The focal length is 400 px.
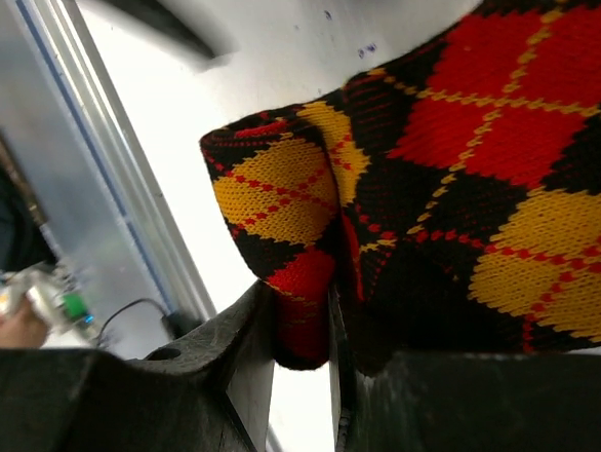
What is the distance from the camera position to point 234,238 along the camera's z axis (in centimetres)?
12.4

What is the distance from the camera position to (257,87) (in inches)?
5.79

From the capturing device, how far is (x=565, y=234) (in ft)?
0.262

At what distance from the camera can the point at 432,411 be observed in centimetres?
3.1

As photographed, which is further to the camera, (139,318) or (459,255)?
(139,318)

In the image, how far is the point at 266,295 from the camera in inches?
4.67

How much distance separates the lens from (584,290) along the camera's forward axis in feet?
0.266

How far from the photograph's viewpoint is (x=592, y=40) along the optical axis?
6.5 cm

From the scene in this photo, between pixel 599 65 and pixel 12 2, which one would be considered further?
pixel 12 2

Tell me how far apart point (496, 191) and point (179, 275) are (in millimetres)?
246

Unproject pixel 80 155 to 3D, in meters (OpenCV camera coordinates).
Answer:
(-0.186, -0.059, 0.347)

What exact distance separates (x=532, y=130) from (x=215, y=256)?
0.190 meters

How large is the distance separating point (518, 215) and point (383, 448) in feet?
0.203

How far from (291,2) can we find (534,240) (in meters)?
0.094

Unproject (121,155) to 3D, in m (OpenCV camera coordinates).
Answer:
(-0.120, -0.047, 0.274)

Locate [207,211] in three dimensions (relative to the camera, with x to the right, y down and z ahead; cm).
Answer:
(-5.0, -0.8, 21.9)

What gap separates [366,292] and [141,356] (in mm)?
532

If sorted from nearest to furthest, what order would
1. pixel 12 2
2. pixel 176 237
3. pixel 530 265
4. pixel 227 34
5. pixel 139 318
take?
pixel 530 265
pixel 227 34
pixel 176 237
pixel 12 2
pixel 139 318

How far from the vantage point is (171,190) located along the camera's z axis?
0.797 ft

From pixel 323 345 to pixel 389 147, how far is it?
0.066 m

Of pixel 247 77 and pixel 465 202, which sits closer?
pixel 465 202

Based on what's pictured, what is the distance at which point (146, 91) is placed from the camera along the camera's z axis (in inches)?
8.38

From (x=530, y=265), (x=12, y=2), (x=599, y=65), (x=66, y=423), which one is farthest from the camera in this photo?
(x=12, y=2)
